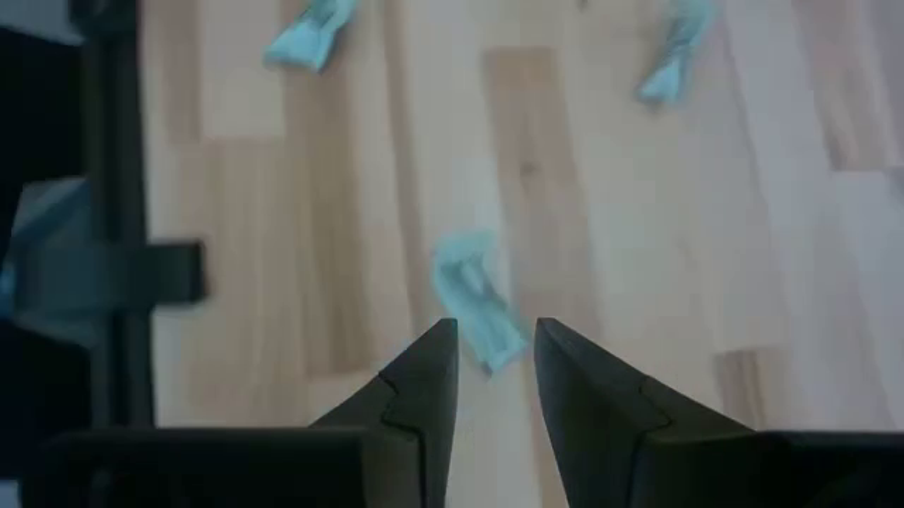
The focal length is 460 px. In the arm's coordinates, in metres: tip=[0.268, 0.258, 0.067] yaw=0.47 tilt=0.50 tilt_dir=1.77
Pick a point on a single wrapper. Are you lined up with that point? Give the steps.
Single wrapper: pixel (473, 299)
Spot straight below the gripper: (450, 326)
Offset right in the image: about 0.009 m
Offset up in the image: about 0.011 m
Image right, in the arm's axes = (cos(yaw), sin(yaw)) = (cos(0.47), sin(0.47)) = (0.892, 0.453)
Image up, in the arm's axes = (-sin(yaw), cos(yaw)) = (-0.453, 0.892)
Move = offset right * image right + offset up * image up = 0.009 * (0.892, 0.453) + 0.011 * (-0.453, 0.892) = (0.003, 0.014) m
Target = tip + move = (0.268, 0.258) + (0.003, 0.014) = (0.271, 0.272) m
Length of the move = sqrt(0.003^2 + 0.014^2) = 0.014 m
Lined up (within 0.02 m)? 0.014 < 0.02, so yes
